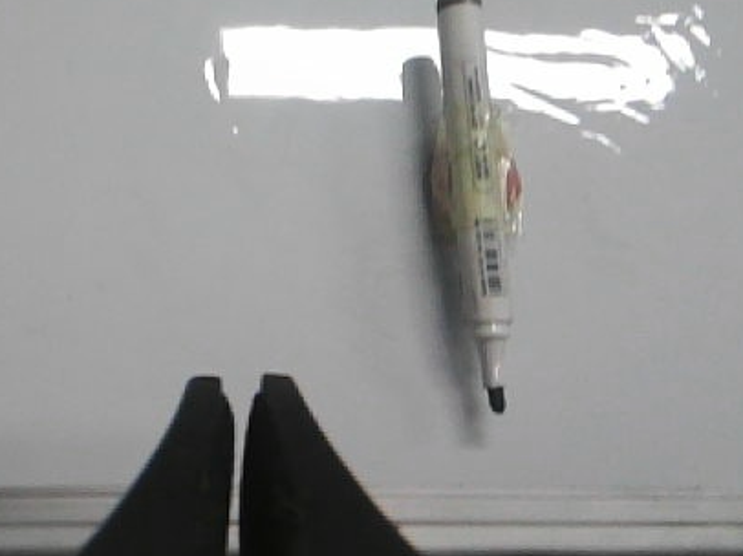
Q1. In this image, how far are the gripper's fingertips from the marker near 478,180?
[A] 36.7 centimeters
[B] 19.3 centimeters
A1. B

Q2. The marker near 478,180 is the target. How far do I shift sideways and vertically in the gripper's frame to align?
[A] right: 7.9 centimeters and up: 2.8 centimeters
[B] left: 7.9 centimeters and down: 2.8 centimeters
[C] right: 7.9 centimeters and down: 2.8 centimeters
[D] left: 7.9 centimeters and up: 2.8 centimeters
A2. C

